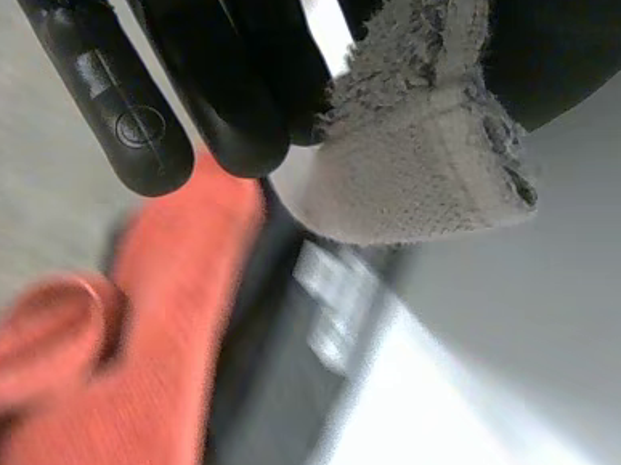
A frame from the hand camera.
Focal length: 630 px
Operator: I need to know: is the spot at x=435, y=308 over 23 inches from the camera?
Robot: No
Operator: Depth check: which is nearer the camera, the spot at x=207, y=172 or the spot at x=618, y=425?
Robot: spot at x=618, y=425
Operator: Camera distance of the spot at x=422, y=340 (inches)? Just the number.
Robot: 10.4
